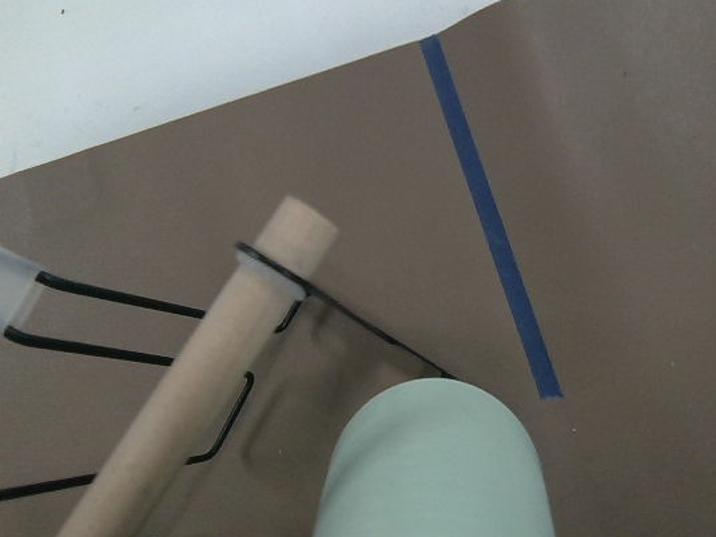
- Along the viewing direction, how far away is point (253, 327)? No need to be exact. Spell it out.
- Five inches.
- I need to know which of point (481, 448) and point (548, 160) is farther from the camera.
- Point (548, 160).
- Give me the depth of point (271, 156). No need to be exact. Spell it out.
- Thirteen inches.
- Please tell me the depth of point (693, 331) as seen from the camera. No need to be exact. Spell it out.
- Eleven inches.
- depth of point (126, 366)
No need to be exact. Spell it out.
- Thirteen inches.
